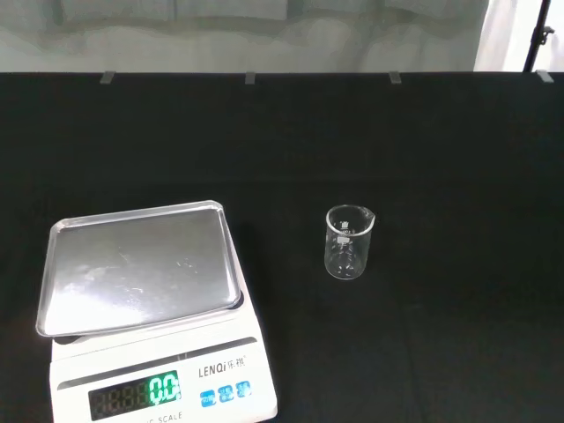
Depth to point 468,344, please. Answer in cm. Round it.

57 cm

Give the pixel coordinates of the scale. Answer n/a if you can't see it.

151,309

